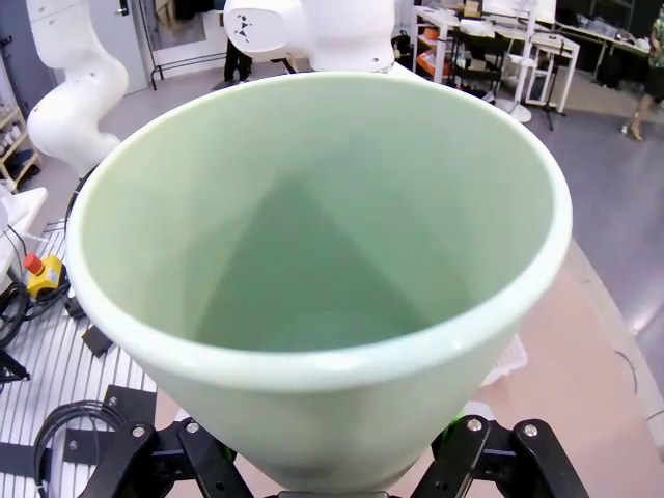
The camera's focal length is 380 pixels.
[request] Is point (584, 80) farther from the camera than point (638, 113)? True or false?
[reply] true
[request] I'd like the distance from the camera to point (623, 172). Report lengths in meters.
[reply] 2.21 m
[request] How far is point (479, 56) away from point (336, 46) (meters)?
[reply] 2.70 m
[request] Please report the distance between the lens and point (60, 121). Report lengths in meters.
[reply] 0.47 m
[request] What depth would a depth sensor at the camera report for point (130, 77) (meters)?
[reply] 3.14 m
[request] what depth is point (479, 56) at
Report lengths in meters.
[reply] 2.38 m
